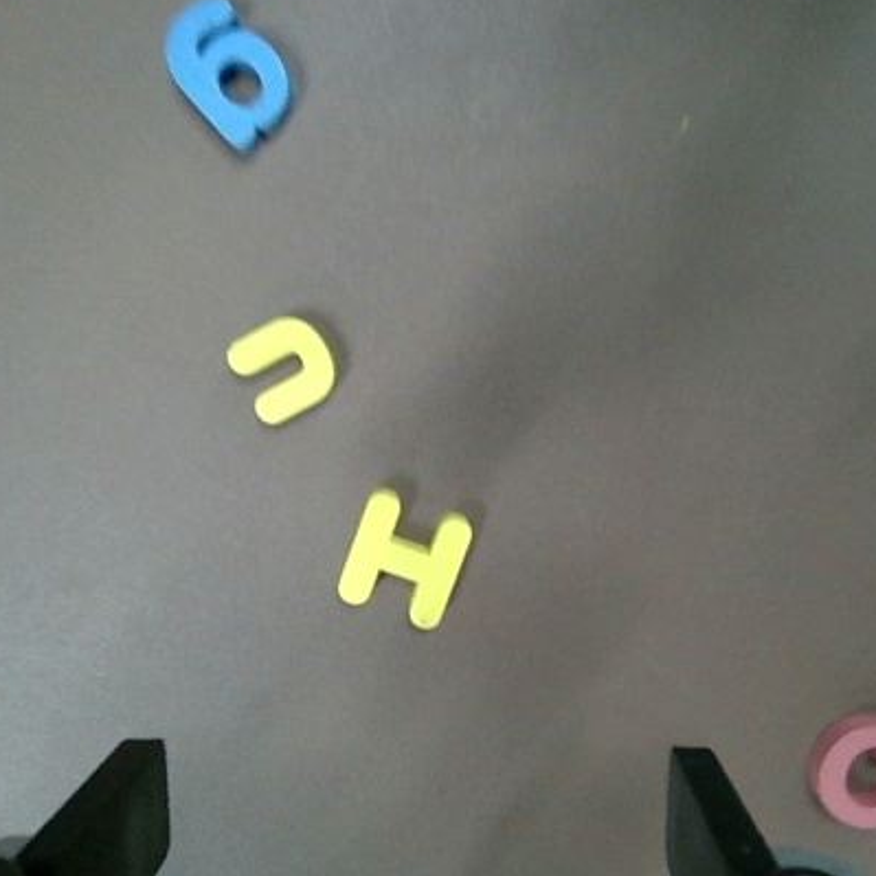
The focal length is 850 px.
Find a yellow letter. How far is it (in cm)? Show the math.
Position in the image: (433, 565)
Edges: (355, 541), (458, 578)
Size in the image = √((458 - 355)² + (578 - 541)²) = 109 px
Actual size ≈ 3.0 cm
Depth = focal length × actual size / size in the image = 850 × 3.0 / 109 = 23.4 cm
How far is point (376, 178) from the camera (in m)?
0.222
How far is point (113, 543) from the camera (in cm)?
23.4
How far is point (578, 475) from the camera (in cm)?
23.5
